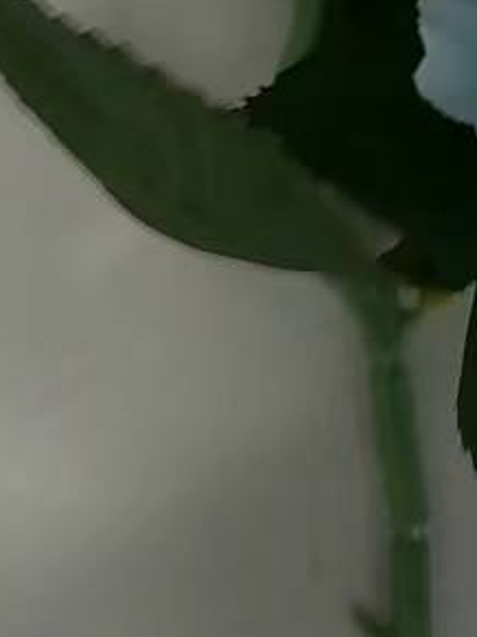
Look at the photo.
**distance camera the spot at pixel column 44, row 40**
That's 11.9 centimeters.

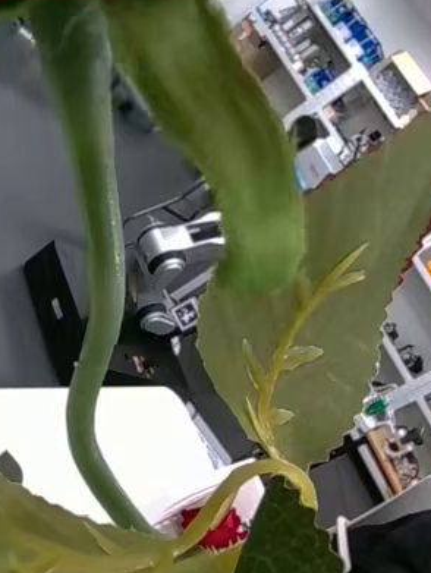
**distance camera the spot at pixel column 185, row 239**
That's 204.5 centimeters.

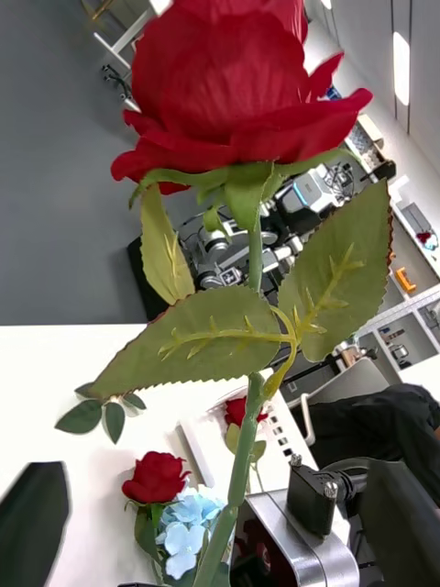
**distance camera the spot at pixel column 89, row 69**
That's 349.7 centimeters.

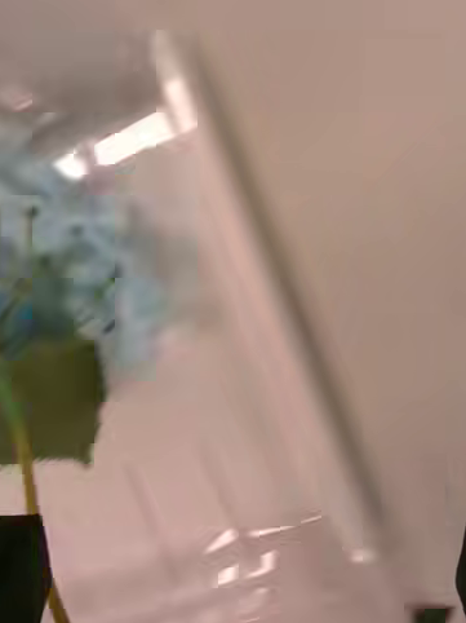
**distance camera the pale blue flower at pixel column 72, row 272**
That's 29.6 centimeters.

